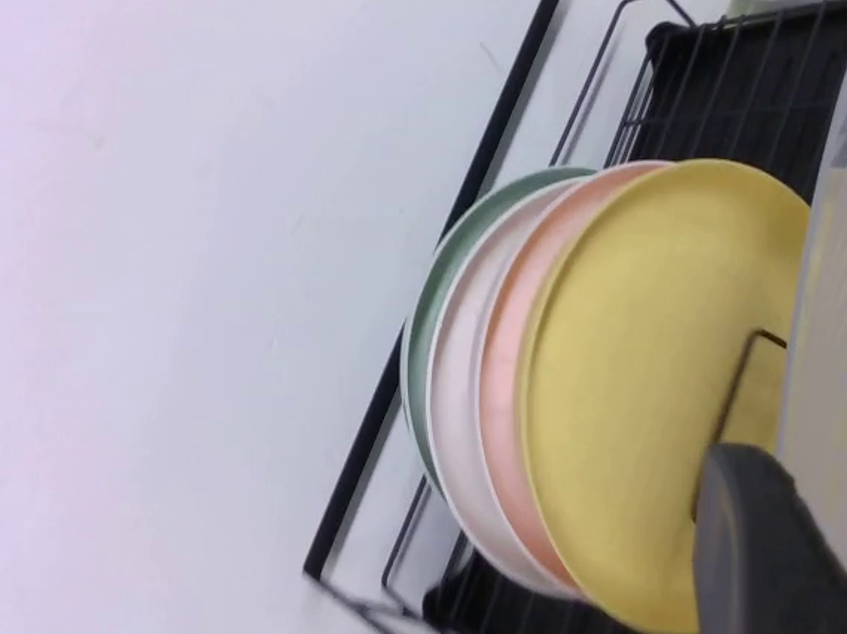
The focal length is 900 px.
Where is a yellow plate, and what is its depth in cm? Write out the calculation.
Location: (646, 313)
Endpoints: (579, 585), (709, 159)
Size in the image = √((709 − 579)² + (585 − 159)²) = 445 px
True size ≈ 18.0 cm
Distance = focal length × true size ÷ size in the image = 900 × 18.0 ÷ 445 = 36.4 cm
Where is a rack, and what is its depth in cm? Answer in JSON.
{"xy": [742, 87], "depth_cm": 54.8}
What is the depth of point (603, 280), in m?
0.373
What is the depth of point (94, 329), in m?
0.459
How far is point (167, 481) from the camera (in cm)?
48.3
